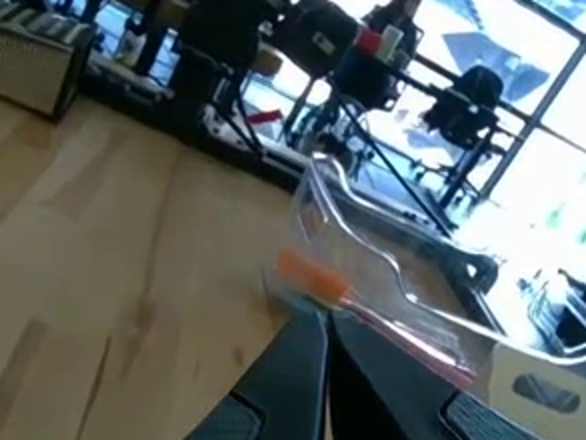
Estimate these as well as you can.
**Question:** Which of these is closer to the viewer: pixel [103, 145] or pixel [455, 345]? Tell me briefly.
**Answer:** Pixel [455, 345], by the look of it.

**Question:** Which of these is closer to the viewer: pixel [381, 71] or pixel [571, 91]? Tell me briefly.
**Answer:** Pixel [381, 71], by the look of it.

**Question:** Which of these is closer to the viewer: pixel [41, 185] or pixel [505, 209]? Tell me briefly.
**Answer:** Pixel [41, 185], by the look of it.

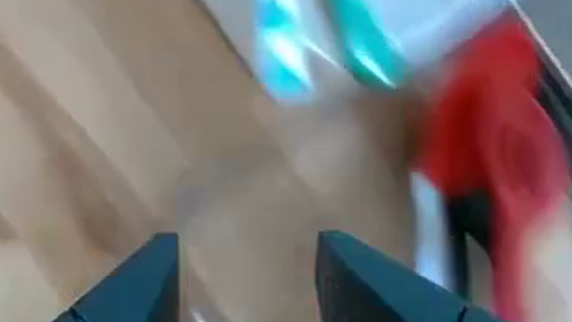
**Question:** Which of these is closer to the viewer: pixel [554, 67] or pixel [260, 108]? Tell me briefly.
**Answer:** Pixel [260, 108], by the look of it.

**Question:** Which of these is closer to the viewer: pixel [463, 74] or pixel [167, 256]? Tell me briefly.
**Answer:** Pixel [167, 256], by the look of it.

